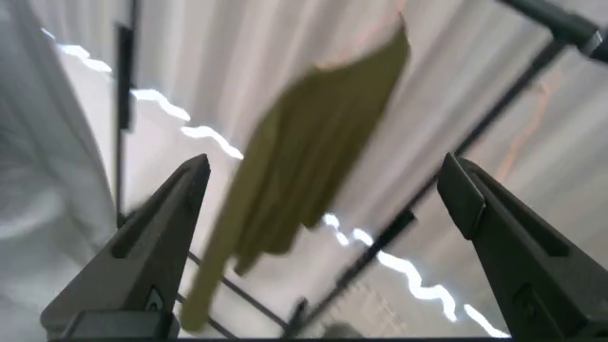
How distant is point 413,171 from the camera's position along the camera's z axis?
4.222 ft

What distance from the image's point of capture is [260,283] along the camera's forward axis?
1.175 metres

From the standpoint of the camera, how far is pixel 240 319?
3.445 ft

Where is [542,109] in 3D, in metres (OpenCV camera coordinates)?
(0.798, -0.198, 1.001)

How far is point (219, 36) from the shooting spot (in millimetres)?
1376

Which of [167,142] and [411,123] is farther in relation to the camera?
[167,142]

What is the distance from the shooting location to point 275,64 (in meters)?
1.327

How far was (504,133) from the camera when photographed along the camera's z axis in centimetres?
108.2

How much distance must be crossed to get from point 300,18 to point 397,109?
518 millimetres

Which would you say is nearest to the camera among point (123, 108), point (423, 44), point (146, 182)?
point (123, 108)

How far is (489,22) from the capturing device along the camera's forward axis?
937 millimetres

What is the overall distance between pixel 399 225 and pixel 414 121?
2.218ft

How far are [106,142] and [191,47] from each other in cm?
57.9

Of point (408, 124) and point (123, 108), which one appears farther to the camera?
point (408, 124)

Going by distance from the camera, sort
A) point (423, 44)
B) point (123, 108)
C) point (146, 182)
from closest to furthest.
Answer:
point (123, 108) < point (423, 44) < point (146, 182)

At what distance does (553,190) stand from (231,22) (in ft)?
4.650

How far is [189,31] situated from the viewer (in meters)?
1.416

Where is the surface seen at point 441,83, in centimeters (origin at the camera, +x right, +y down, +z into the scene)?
(49.5, -30.6, 108.0)

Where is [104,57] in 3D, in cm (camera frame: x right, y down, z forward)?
(-107.2, -61.1, 165.3)

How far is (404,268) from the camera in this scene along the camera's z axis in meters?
1.536

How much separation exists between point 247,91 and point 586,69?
1.234 metres

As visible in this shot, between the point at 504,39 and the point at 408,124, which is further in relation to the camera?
the point at 408,124

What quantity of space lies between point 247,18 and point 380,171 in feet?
2.837
